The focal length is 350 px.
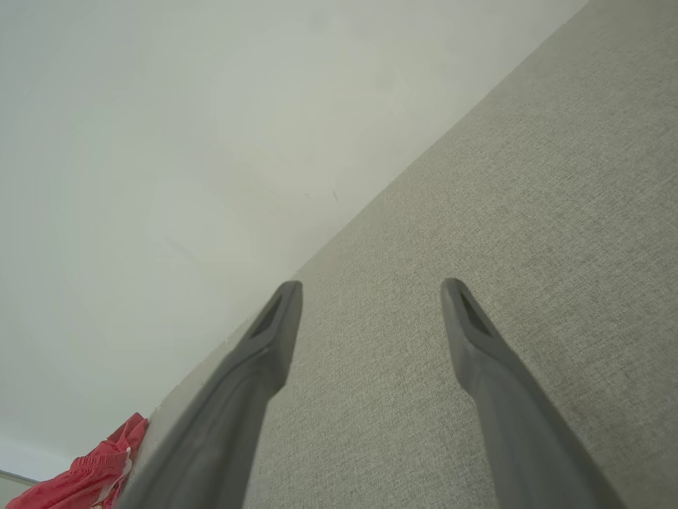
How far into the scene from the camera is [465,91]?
0.53m

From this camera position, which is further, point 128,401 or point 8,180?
point 128,401

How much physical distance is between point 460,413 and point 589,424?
2.38 inches

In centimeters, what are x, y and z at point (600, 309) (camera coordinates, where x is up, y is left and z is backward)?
(-2.5, -12.0, -14.1)

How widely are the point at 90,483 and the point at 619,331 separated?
640mm

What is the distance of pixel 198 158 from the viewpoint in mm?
610

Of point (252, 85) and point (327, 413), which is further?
point (252, 85)

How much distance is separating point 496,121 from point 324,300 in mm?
239

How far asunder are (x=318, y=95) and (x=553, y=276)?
1.582 ft

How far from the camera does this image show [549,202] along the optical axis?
20.0 cm

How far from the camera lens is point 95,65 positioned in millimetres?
548

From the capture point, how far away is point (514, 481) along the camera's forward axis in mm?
55

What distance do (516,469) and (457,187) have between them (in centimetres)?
26.5

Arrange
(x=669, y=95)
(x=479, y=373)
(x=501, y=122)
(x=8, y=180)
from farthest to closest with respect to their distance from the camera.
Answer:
(x=8, y=180) > (x=501, y=122) > (x=669, y=95) > (x=479, y=373)

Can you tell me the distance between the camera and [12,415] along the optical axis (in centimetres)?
96.7

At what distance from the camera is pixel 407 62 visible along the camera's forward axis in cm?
52.1

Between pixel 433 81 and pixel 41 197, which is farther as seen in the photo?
pixel 41 197

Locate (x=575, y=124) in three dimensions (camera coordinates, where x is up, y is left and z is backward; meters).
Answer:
(0.092, -0.165, -0.225)

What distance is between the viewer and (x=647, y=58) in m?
0.21

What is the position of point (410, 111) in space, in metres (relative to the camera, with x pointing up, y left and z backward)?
(0.228, -0.115, -0.553)

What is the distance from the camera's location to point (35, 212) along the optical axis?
2.198ft

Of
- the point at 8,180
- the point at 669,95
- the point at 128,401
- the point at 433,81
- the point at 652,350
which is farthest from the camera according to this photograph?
the point at 128,401

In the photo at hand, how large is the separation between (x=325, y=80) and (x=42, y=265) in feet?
2.15
